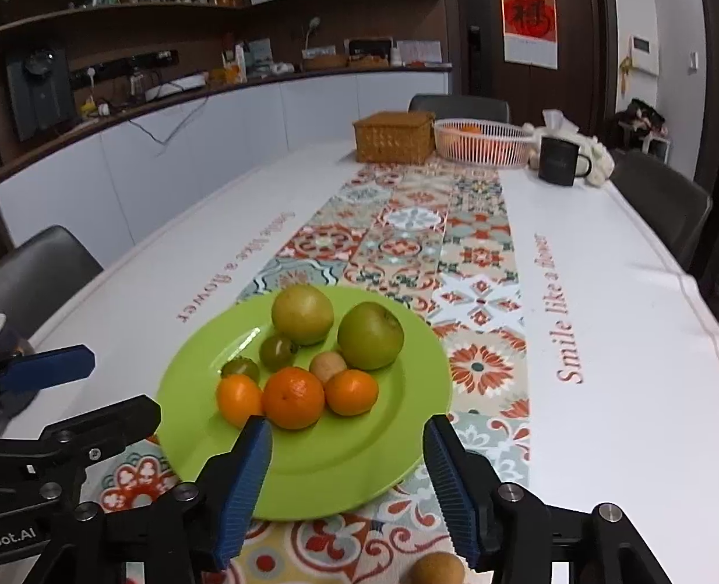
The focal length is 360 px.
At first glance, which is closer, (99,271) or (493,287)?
(493,287)

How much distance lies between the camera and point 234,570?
0.488 feet

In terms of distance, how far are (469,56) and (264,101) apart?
122.3cm

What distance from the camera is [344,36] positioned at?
1.714 metres

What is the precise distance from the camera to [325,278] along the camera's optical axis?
1.286 feet

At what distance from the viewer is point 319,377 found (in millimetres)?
242

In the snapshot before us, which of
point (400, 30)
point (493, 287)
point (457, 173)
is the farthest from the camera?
point (400, 30)

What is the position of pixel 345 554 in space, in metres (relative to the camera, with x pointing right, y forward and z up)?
(-0.007, 0.159, -0.144)

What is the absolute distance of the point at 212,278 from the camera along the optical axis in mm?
413

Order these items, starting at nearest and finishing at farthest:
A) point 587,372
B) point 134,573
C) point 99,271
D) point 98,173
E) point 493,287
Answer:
point 134,573 → point 587,372 → point 493,287 → point 99,271 → point 98,173

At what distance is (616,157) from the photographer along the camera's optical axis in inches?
56.74

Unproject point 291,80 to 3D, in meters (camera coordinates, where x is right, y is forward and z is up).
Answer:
(-0.356, 1.698, 1.170)

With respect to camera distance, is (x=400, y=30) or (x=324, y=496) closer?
(x=324, y=496)

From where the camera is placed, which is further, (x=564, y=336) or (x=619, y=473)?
(x=564, y=336)

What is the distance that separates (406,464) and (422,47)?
207.5 centimetres

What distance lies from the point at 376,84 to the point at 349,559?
1907mm

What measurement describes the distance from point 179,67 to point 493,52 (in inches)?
69.44

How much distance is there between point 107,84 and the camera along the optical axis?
1.080 m

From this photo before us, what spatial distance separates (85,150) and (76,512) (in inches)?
44.94

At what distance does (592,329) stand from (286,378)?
0.936 feet

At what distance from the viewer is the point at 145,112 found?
0.956 m

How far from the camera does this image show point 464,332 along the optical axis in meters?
0.306

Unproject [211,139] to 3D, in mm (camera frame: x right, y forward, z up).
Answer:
(-597, 1299, 642)
